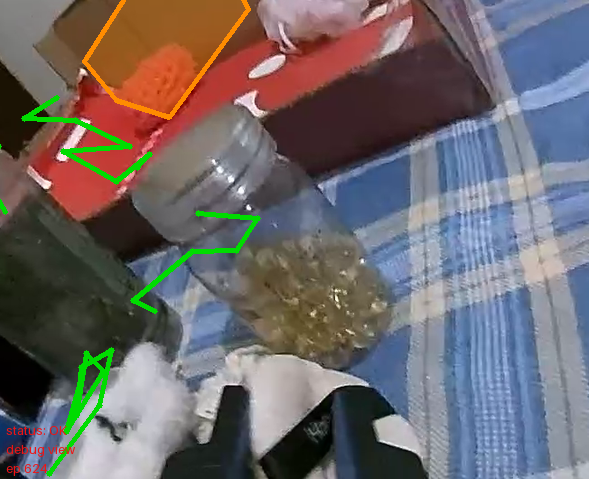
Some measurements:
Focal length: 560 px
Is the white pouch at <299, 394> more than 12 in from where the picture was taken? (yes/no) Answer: No.
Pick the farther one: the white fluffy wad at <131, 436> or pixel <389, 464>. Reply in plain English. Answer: I'd go with the white fluffy wad at <131, 436>.
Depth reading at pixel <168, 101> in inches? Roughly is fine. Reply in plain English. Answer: The camera is 18 in from pixel <168, 101>.
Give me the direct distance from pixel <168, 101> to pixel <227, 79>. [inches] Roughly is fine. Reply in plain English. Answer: Roughly 2 in in a straight line.
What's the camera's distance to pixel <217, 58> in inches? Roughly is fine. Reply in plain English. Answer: About 20 in from the camera.
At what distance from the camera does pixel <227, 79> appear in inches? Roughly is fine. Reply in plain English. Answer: It's roughly 18 in from the lens.
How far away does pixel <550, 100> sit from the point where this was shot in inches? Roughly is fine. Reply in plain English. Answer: Close to 8 in.
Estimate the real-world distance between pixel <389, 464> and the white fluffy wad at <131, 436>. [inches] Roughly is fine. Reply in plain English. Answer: Roughly 4 in in a straight line.
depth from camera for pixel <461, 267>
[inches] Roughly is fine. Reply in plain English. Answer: It's about 7 in away.
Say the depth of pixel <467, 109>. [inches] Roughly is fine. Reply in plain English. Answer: 8 in or so.
